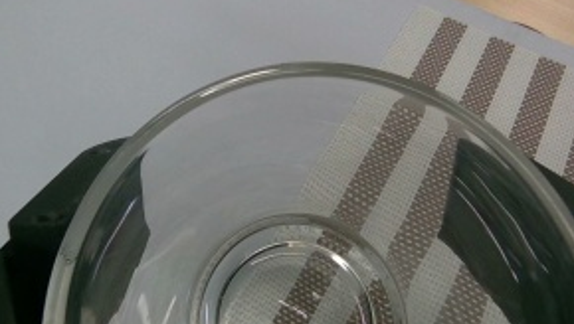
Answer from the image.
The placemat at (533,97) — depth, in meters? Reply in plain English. The placemat at (533,97) lies at roughly 0.186m from the camera.
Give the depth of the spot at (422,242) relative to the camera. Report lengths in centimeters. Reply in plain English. The depth of the spot at (422,242) is 13.8cm.
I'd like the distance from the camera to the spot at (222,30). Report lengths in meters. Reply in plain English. The estimated depth of the spot at (222,30) from the camera is 0.192m.
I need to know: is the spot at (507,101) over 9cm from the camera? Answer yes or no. yes
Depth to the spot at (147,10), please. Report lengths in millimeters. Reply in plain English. The estimated depth of the spot at (147,10) from the camera is 195mm.
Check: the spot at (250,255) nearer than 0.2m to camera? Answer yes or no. yes
